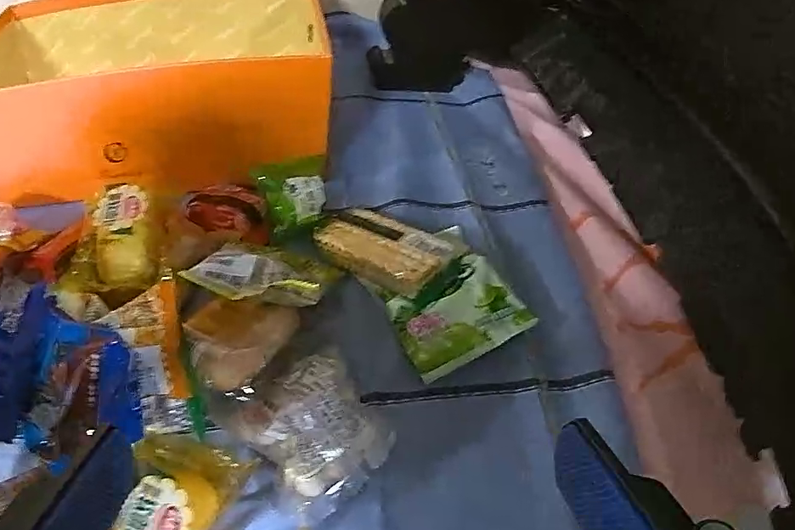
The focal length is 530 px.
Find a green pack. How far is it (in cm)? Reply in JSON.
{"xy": [464, 314], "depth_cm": 31.5}
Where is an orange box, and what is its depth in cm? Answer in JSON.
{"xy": [171, 84], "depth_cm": 32.1}
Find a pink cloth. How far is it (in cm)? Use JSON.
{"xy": [685, 429], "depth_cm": 28.9}
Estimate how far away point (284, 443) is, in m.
0.239
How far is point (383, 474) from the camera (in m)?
0.267
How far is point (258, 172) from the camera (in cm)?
34.4
